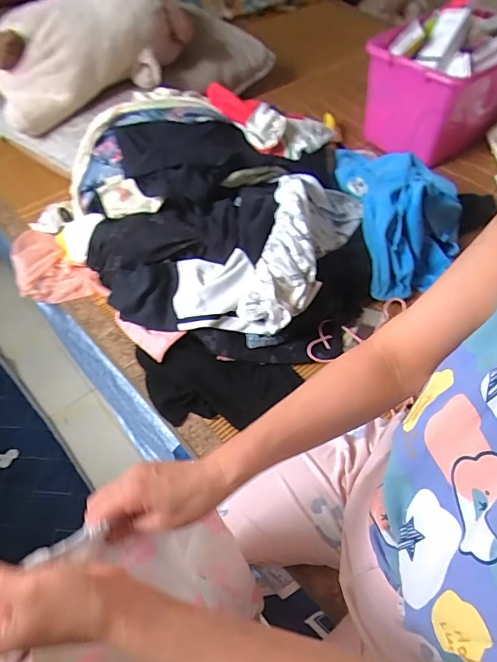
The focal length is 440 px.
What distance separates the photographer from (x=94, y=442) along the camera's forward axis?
1262mm

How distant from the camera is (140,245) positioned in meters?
0.787

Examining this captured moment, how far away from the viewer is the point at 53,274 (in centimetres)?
87.9

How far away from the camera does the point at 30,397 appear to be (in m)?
1.280

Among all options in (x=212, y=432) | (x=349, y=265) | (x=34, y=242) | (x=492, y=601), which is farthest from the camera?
(x=34, y=242)

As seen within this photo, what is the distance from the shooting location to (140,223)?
812 mm

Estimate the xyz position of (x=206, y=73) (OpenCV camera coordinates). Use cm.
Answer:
(-10.6, -64.3, 120.6)

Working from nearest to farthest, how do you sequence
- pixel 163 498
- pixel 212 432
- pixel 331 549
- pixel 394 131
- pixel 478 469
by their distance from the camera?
pixel 478 469 < pixel 163 498 < pixel 331 549 < pixel 212 432 < pixel 394 131

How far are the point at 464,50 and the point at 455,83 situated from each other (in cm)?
8.7

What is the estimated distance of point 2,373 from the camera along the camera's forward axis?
4.235 ft

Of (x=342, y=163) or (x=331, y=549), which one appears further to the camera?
(x=342, y=163)

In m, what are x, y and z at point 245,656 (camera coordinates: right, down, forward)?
(-0.002, 0.207, 0.257)

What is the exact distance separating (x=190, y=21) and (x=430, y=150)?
638mm

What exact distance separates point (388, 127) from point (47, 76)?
2.418ft

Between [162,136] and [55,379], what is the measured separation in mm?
886

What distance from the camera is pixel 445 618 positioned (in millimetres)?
290

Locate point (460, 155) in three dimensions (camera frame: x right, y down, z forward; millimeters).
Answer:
(508, -413, 1118)

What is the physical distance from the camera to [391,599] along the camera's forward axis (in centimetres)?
40.1

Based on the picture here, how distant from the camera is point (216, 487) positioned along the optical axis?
0.367 meters

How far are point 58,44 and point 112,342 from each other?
65.7cm

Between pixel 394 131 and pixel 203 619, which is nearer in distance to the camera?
pixel 203 619

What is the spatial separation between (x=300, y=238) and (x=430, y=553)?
1.673ft
